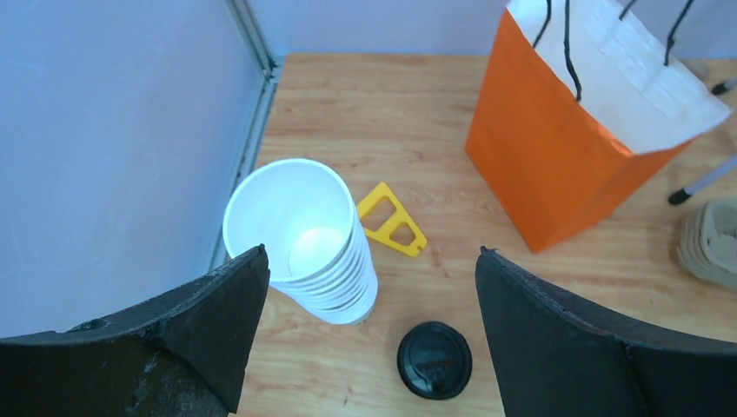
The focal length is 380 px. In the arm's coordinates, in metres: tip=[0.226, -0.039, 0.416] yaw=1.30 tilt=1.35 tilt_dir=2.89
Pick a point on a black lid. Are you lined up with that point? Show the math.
Black lid: pixel (434, 355)
Where the gripper would land if it went straight down: (400, 353)
Gap right in the image ≈ 0.043 m
Gap up in the image ≈ -0.002 m
Image right, in the arm's axes = (cos(yaw), sin(yaw)) = (cos(1.30), sin(1.30)) = (0.267, 0.964)
Image up, in the arm's axes = (-sin(yaw), cos(yaw)) = (-0.964, 0.267)
Move = gap right · image right + gap up · image up = 0.043 · (0.267, 0.964) + (-0.002) · (-0.964, 0.267) = (0.013, 0.041) m
Target = tip + move = (0.226, -0.039) + (0.013, 0.041) = (0.239, 0.002) m
Length of the move = √(0.013² + 0.041²) = 0.043 m
Lined up (within 0.02 m)? 0.043 ≥ 0.02, so no
